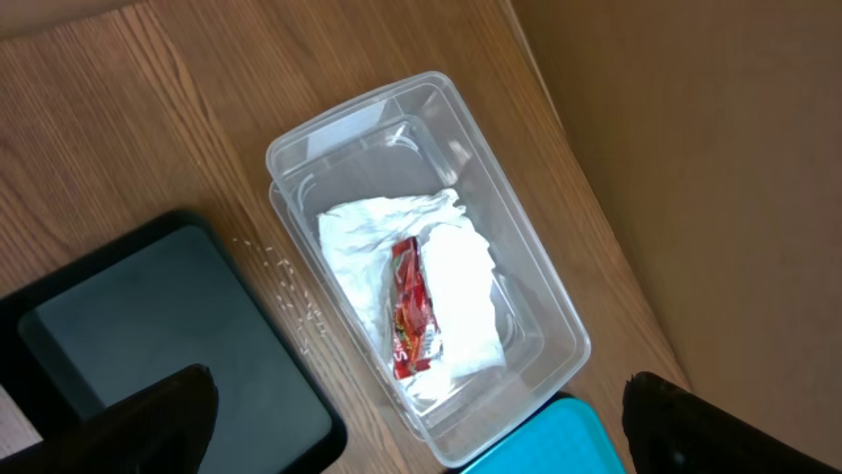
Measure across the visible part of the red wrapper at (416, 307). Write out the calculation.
True size: about 13.2 cm
Edge pixels: (414, 237), (418, 371)
Size in the image = sqrt((418 - 414)^2 + (371 - 237)^2) = 134 px
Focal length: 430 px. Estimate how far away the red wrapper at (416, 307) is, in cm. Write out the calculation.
Depth = focal length * true size / size in the image = 430 * 13.2 / 134 = 42.4 cm
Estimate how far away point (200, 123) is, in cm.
41.7
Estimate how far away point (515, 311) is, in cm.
50.2
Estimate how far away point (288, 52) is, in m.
0.452
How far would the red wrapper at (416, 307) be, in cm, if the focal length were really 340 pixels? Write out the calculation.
Depth = focal length * true size / size in the image = 340 * 13.2 / 134 = 33.5 cm
